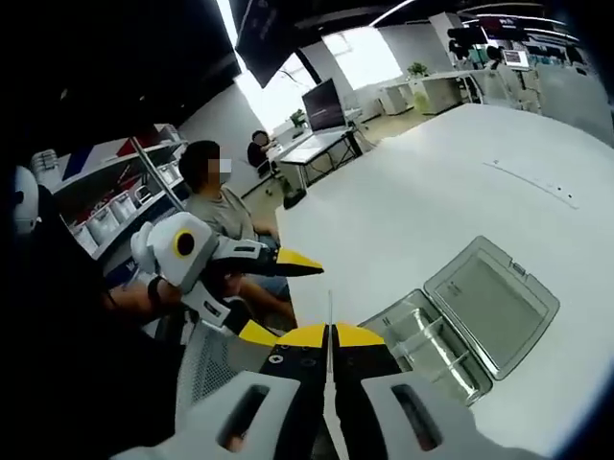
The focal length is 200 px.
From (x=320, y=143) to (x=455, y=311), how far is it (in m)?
0.82

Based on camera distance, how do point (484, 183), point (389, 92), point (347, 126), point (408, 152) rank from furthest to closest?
point (389, 92), point (347, 126), point (408, 152), point (484, 183)

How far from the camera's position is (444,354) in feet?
0.60

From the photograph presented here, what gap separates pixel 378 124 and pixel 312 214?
4168 mm

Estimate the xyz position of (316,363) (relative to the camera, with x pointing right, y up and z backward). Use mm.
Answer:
(-3, -50, -66)

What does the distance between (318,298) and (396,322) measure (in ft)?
0.52

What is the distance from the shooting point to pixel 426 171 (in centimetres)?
48.2

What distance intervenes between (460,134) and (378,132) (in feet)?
10.78

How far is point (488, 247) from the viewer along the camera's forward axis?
206 mm

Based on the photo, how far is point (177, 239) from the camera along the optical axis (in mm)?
151

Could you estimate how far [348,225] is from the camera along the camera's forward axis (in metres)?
0.48

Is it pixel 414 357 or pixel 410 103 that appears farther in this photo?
pixel 410 103

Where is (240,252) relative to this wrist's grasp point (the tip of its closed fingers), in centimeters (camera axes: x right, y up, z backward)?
(-9.9, 3.5, -7.4)

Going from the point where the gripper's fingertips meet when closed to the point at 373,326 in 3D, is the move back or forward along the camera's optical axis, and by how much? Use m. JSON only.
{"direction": "forward", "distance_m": 0.110}

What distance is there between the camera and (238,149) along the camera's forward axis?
12.889ft

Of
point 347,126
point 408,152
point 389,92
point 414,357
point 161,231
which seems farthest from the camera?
point 389,92

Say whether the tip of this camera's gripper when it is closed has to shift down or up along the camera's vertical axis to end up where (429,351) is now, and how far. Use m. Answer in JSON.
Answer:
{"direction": "down", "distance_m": 0.093}

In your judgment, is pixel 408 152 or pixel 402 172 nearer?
pixel 402 172

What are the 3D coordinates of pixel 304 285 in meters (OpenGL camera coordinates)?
(-0.037, -0.105, -0.401)

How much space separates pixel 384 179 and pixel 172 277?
1.814ft

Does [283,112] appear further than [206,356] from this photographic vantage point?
Yes

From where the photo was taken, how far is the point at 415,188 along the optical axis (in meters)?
0.45

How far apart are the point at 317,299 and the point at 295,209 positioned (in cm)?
40.7

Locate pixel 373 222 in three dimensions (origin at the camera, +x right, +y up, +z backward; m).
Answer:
(0.112, 0.024, -0.438)

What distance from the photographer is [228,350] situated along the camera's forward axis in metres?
0.22

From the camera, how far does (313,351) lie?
7.5cm

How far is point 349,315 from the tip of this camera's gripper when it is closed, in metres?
0.19
